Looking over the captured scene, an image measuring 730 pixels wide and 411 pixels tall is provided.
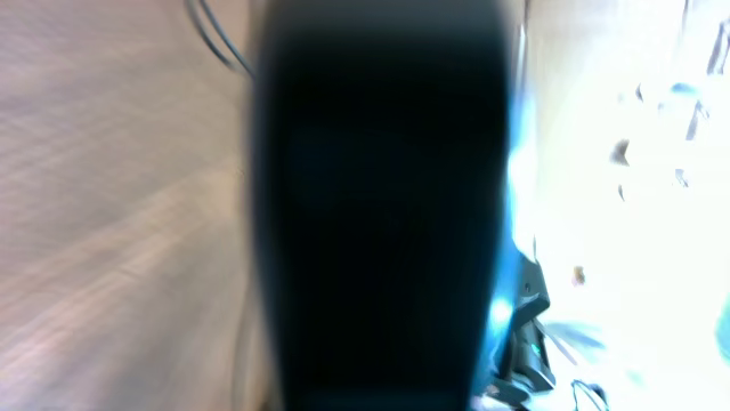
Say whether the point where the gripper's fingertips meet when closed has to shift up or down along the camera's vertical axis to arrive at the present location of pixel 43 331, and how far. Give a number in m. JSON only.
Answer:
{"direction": "down", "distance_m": 0.043}

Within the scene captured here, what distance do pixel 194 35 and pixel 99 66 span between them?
13.0cm

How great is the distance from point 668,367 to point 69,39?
4.953 ft

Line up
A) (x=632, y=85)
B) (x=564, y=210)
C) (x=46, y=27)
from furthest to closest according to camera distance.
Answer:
1. (x=564, y=210)
2. (x=632, y=85)
3. (x=46, y=27)

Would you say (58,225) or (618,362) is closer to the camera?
(58,225)

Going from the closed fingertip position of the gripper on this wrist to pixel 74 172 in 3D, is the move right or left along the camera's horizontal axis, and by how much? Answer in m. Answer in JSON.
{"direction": "left", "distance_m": 0.192}

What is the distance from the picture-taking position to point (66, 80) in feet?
0.775

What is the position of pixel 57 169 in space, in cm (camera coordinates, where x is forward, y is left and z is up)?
(23.1, 19.4, 2.3)

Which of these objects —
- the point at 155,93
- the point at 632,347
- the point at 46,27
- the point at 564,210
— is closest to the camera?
the point at 46,27

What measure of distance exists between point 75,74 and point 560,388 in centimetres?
46.0

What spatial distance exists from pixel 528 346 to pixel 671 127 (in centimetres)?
81.7

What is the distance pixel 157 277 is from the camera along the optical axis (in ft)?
1.052

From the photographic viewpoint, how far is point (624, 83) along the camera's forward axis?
0.819 m

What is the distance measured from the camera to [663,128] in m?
0.841

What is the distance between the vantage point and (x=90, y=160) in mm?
254

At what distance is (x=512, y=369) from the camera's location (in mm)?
312

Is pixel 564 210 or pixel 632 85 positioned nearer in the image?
pixel 632 85

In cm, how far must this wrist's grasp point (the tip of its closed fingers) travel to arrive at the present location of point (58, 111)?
25.4

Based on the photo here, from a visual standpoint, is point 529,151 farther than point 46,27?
Yes

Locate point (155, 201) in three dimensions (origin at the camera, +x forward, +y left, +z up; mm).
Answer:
(318, 181, 4)

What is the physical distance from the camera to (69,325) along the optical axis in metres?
0.240

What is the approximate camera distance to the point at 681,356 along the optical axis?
1.073m

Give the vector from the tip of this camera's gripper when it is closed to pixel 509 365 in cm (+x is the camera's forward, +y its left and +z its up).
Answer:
(21.7, -12.2, -10.1)

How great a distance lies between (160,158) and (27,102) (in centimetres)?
11.2

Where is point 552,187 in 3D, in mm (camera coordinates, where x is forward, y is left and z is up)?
(931, -471, 47)

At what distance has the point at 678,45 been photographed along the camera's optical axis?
0.774 m

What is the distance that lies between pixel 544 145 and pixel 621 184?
0.216m
